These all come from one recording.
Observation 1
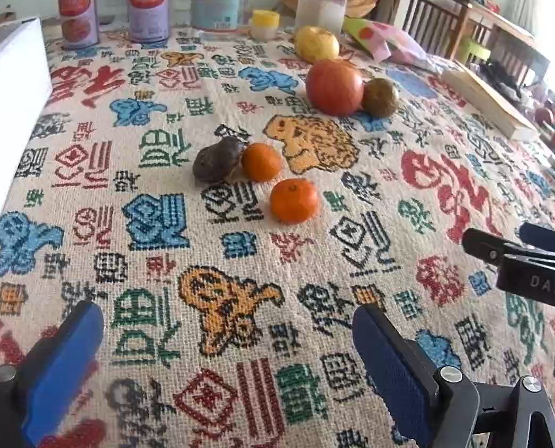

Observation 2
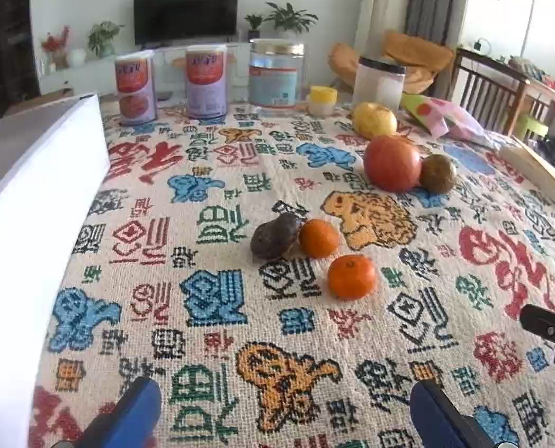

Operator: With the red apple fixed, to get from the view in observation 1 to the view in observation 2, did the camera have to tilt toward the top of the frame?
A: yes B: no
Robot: A
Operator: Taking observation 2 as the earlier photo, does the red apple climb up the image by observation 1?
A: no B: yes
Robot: B
